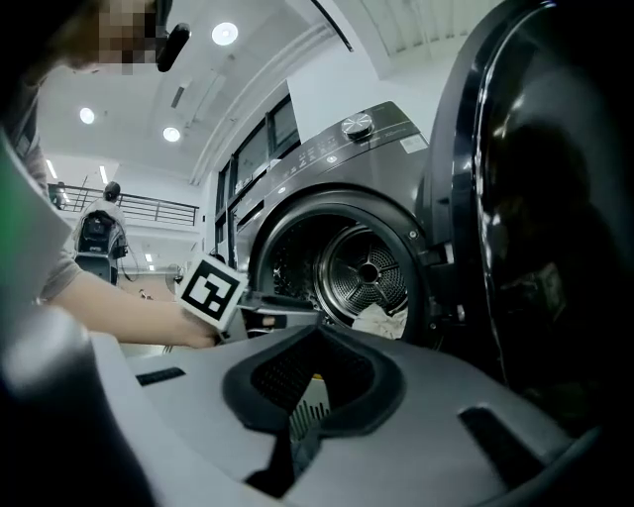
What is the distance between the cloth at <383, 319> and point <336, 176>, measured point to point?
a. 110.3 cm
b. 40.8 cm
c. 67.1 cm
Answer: b. 40.8 cm
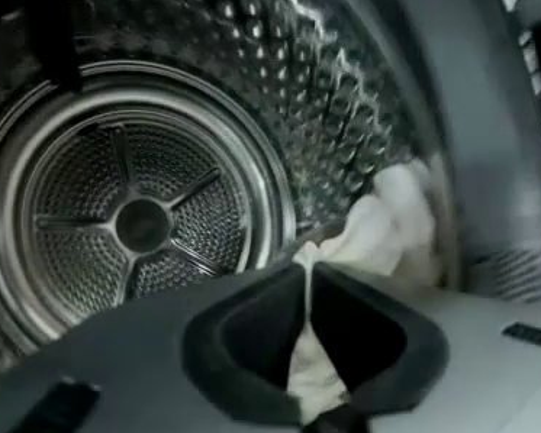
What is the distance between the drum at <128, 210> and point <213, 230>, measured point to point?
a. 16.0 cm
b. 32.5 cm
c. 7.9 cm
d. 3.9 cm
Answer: a. 16.0 cm
